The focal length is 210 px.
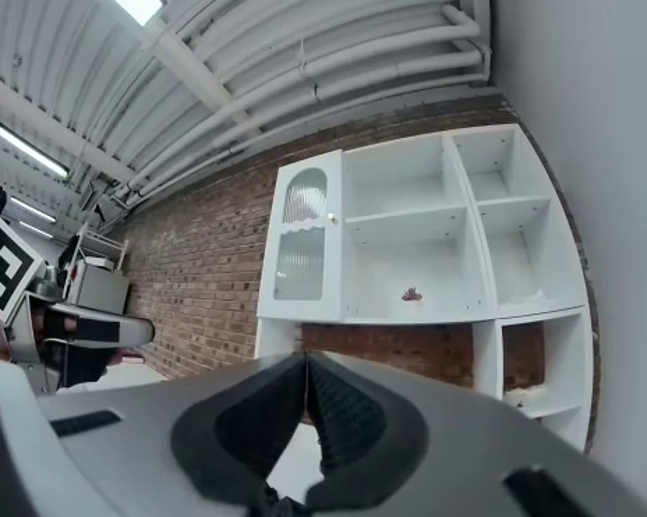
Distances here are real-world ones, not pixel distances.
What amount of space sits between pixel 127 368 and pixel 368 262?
1898mm

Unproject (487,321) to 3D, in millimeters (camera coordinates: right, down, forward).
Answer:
(449, 174, 494)

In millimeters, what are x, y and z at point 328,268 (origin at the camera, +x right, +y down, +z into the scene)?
(15, 30, 641)

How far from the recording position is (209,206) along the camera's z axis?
162.4 cm

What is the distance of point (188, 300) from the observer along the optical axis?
4.428 ft

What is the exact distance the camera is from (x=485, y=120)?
0.923 m

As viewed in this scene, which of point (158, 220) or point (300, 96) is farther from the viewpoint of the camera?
point (158, 220)

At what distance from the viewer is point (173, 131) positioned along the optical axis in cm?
168.4

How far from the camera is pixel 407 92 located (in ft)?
3.614

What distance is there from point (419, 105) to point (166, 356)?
2.521m

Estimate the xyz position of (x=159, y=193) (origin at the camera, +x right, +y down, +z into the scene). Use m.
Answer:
(-2.122, -0.841, 2.205)

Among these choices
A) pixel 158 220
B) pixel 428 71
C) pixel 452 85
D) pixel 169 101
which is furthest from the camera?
pixel 158 220

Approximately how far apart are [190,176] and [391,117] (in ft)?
6.608

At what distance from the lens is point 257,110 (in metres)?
1.355

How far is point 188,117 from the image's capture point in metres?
1.558

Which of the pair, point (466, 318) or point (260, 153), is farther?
point (260, 153)

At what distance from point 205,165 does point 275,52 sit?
111.1cm

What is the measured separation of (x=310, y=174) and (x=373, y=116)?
0.865 m

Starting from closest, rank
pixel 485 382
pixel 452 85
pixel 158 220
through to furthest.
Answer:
pixel 485 382 < pixel 452 85 < pixel 158 220

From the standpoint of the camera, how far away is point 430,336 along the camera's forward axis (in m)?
0.754

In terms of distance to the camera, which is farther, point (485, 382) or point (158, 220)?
point (158, 220)

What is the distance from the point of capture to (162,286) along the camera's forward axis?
1559mm

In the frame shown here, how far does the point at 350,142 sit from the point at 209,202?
1.266m
